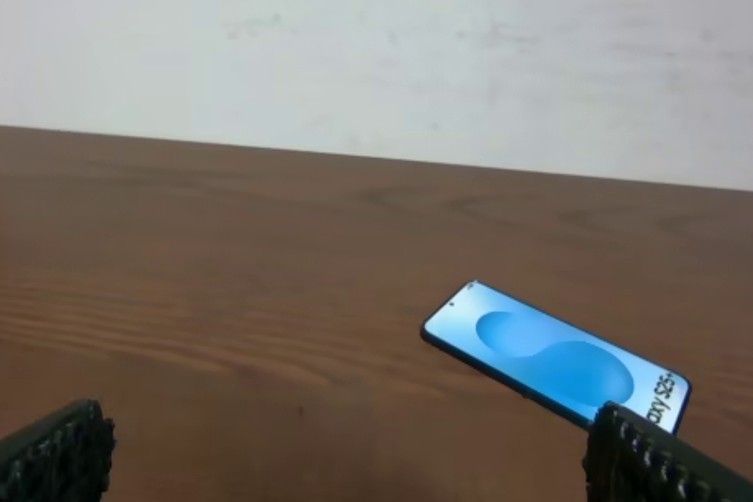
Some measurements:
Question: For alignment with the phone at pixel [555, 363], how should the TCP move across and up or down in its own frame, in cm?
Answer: right: 12.7 cm / down: 14.3 cm

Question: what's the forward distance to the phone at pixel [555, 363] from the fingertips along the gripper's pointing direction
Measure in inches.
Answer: about 7.7 in

